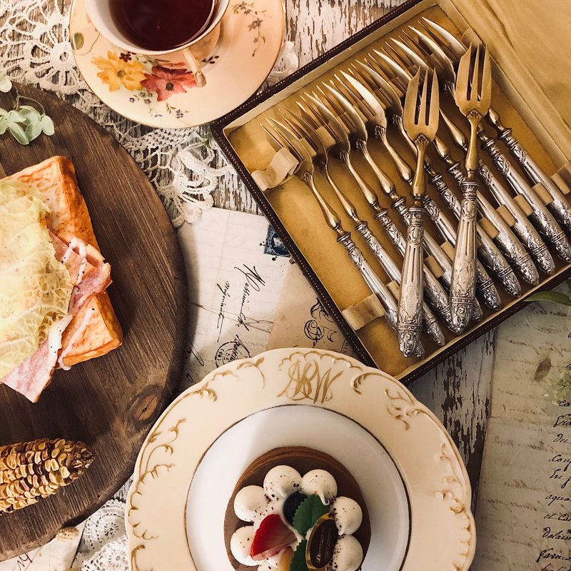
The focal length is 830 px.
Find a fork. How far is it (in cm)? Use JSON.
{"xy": [415, 231], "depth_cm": 51.2}
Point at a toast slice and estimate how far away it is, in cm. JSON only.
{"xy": [77, 223], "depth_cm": 54.8}
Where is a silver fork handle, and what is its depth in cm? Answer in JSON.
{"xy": [465, 260], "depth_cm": 50.3}
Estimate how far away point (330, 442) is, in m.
0.51
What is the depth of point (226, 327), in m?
0.56
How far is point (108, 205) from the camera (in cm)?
56.0
